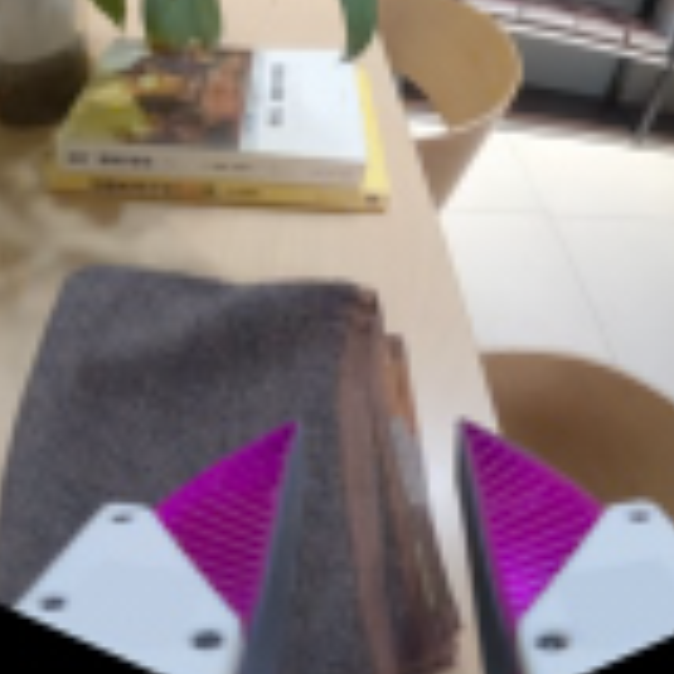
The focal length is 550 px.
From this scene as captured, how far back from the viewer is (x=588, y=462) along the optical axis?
1.171ft

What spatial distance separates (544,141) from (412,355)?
1.880m

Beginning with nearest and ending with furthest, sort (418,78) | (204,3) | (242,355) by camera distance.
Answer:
(242,355), (204,3), (418,78)

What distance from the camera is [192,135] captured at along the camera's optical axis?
323 mm

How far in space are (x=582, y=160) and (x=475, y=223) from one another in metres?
0.661

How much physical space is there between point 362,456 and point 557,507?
4.56 inches

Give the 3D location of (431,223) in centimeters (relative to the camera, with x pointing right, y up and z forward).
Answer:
(6.3, 7.5, 36.1)

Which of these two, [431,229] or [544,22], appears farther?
[544,22]

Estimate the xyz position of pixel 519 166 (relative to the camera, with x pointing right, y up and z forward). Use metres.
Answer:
(0.622, 0.561, 1.736)

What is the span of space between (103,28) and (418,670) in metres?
0.613

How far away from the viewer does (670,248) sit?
5.181 ft

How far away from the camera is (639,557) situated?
0.088m

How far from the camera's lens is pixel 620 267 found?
1496 mm

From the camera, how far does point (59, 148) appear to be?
306mm

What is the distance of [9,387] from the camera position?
24.6cm

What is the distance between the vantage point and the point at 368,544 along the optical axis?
20.0 centimetres

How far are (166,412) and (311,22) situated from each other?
51.2cm

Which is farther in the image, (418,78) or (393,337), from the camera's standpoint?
(418,78)

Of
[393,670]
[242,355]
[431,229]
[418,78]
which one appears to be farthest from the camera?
[418,78]

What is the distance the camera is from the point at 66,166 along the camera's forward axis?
0.317 m

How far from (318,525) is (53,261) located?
21.9 centimetres

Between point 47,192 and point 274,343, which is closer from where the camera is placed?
point 274,343

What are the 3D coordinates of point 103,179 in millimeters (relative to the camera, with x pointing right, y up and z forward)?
(-154, 95, 327)
